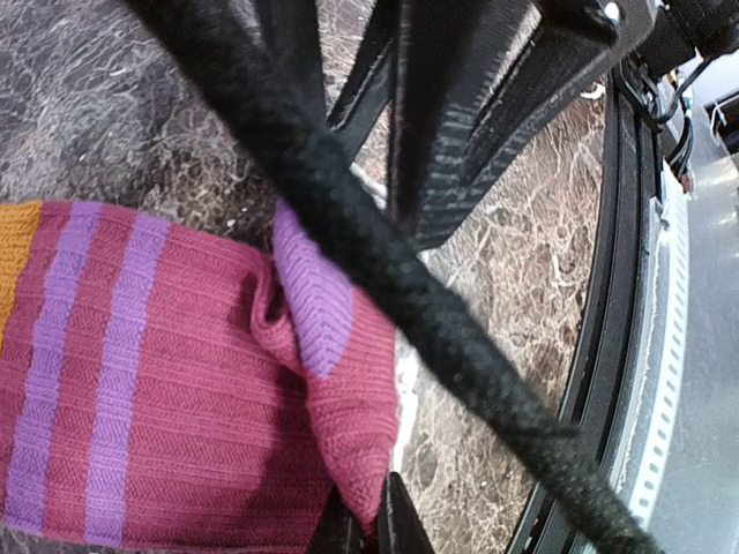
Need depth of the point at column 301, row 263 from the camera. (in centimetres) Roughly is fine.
9

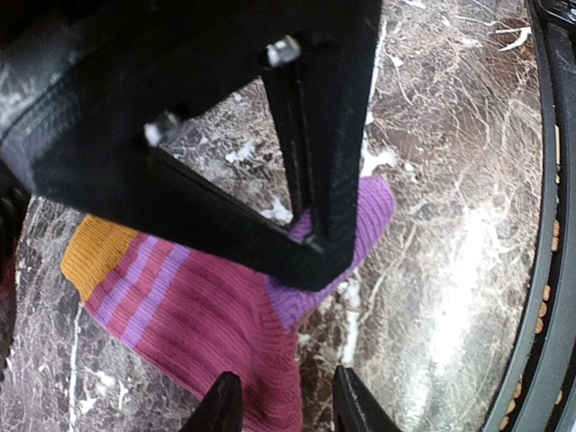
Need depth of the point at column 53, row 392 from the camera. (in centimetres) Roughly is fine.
15

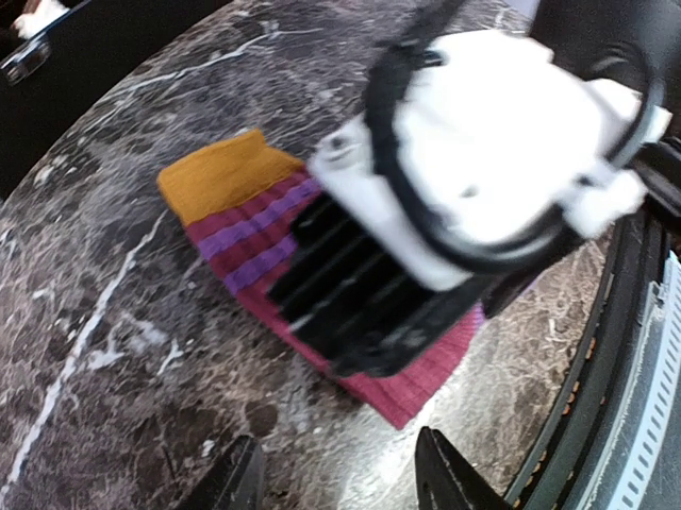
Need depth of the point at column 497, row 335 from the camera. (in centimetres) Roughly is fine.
19

